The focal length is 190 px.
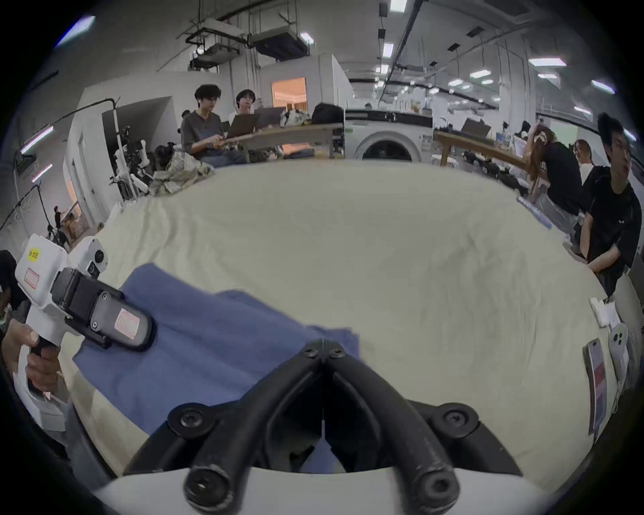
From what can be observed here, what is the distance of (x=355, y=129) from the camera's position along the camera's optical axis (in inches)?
39.61

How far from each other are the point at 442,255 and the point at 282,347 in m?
0.241

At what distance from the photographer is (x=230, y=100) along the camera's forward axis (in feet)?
12.817

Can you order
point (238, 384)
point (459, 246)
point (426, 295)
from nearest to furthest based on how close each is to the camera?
point (238, 384)
point (426, 295)
point (459, 246)

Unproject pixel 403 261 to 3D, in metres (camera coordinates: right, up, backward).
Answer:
(0.108, -0.005, -0.239)

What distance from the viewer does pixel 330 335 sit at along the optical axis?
16.0 cm

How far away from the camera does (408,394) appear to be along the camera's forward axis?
0.118m

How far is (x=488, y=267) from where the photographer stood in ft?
0.701

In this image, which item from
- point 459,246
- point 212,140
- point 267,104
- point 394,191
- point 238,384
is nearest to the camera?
point 238,384

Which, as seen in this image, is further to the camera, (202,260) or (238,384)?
(202,260)

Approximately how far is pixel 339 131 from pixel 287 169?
0.676 m

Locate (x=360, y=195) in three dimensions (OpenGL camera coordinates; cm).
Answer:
(8.8, 14.0, -41.3)

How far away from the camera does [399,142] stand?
3.282 feet

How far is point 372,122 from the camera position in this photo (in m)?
0.954

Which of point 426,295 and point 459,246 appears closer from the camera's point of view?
point 426,295

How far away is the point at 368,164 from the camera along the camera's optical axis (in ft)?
2.326

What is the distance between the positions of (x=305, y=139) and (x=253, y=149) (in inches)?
19.36

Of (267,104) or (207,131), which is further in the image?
(267,104)

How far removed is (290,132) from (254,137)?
10.13 inches

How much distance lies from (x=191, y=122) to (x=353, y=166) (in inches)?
60.51

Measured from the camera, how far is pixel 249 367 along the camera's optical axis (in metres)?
0.136

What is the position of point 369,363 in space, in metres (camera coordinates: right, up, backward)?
(0.041, -0.090, -0.144)

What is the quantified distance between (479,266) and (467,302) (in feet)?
0.274
